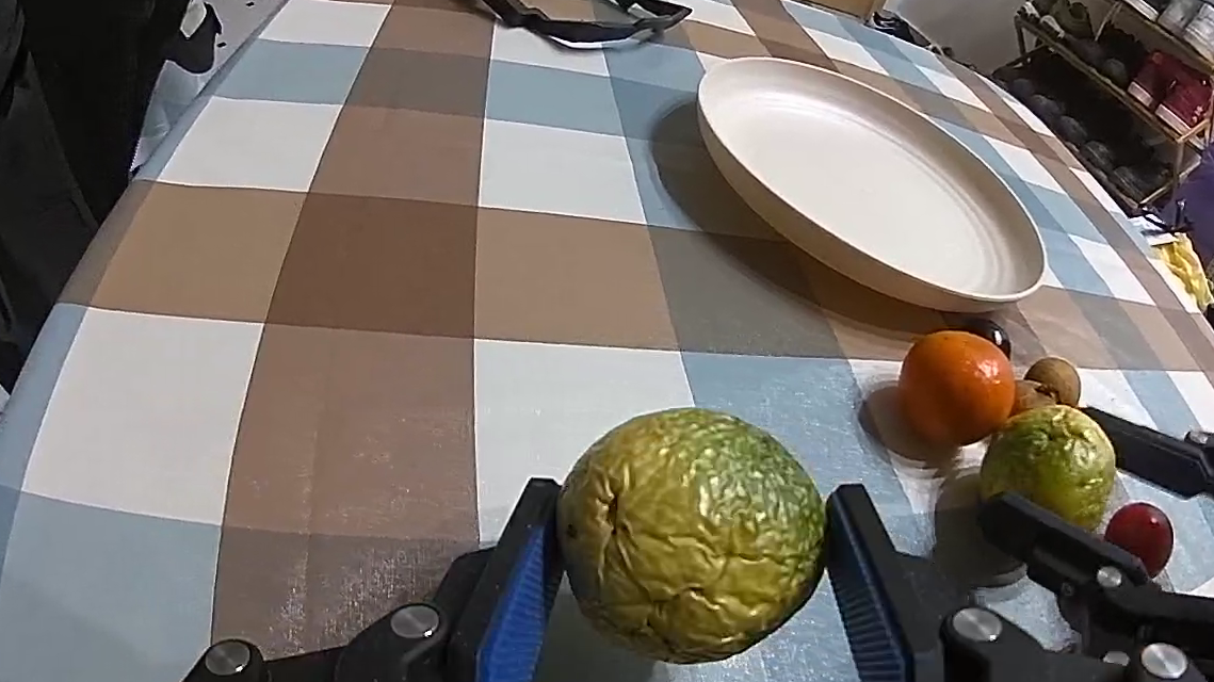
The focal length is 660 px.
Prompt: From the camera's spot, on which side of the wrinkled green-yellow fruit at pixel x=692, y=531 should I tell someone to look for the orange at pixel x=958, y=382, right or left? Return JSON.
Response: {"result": "right"}

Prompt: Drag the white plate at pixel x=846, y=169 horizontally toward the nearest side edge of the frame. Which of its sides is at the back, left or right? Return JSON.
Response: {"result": "left"}

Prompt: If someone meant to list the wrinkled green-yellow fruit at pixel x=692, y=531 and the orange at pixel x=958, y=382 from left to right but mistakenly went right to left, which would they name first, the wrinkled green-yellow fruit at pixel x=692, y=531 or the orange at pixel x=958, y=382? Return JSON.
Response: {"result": "the orange"}

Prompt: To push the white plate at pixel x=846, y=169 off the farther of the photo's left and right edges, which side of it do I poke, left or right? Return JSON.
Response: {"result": "right"}

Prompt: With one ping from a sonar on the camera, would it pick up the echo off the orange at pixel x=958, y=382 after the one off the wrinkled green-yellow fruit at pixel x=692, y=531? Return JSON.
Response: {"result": "yes"}

